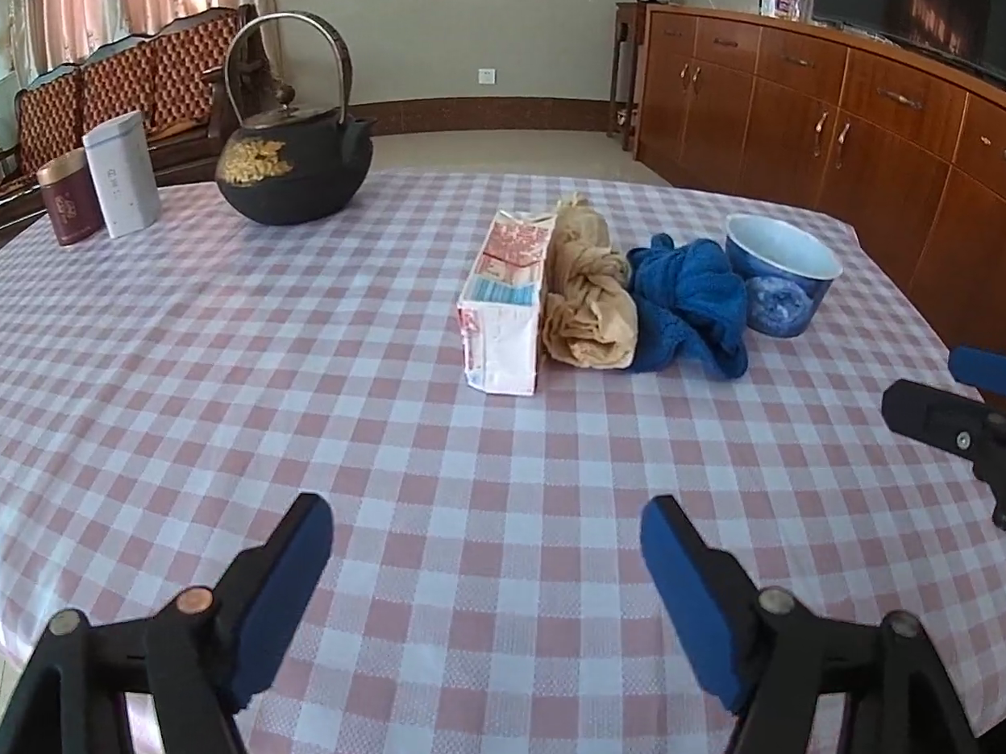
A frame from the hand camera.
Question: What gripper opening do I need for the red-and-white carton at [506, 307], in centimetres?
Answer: 3.6 centimetres

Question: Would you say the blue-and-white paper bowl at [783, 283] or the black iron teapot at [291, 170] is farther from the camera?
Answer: the black iron teapot

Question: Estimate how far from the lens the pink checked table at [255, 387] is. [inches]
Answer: 9.6 inches

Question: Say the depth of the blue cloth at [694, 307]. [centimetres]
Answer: 24.5 centimetres

